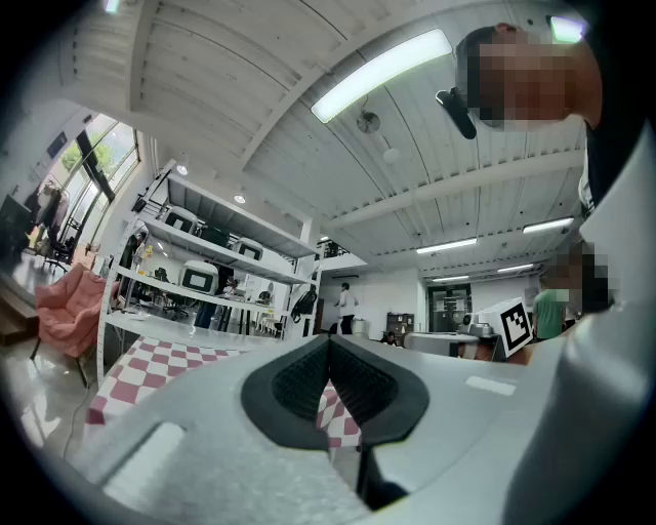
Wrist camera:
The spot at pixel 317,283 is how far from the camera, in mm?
Approximately 2026 mm.

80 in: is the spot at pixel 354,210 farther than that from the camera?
Yep.

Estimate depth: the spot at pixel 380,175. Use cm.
Approximately 203.7 cm.

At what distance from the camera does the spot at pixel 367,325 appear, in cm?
Approximately 524.6 cm.

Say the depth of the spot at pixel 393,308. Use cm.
Approximately 496.8 cm.

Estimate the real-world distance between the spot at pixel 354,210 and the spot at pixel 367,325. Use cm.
Approximately 416.5 cm.

